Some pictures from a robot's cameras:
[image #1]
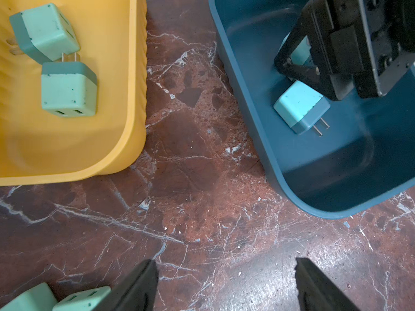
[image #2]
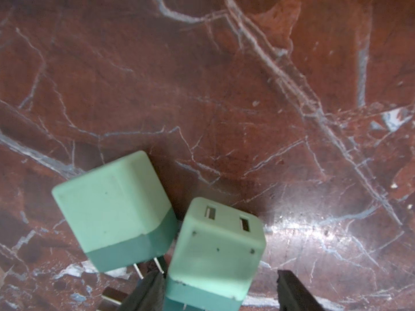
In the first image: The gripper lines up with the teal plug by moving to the left.
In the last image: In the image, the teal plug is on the left.
